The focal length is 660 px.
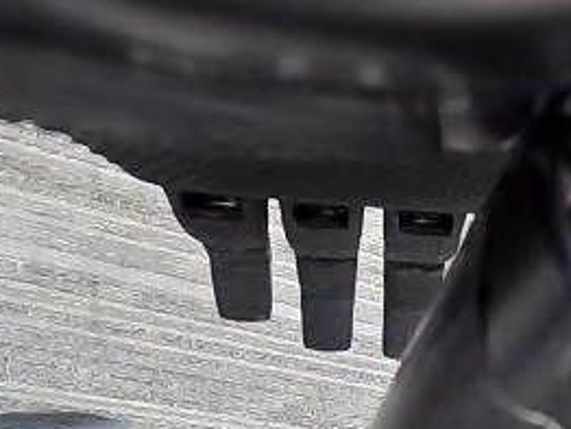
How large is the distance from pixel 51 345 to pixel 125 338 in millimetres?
59

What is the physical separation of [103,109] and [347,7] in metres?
0.024

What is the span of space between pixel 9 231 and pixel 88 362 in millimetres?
127

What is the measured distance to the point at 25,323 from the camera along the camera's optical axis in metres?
0.627

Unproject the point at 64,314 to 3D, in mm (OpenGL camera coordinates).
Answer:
(-190, -92, -633)

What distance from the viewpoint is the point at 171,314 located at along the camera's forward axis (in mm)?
646

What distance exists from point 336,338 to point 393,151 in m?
0.128

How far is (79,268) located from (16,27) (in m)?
0.612

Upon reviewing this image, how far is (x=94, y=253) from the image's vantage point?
0.648 m

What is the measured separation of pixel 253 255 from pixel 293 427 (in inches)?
20.75

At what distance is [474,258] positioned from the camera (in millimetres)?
61

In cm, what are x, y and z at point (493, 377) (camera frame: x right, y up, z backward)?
(1.7, -1.4, -5.3)

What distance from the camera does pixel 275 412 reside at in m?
0.638

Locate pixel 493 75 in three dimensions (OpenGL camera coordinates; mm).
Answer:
(16, 11, -52)

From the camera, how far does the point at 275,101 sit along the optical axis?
2.28 inches

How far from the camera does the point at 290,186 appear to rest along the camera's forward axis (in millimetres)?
96

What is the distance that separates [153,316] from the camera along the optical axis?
64.3 centimetres

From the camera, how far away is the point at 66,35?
55 mm
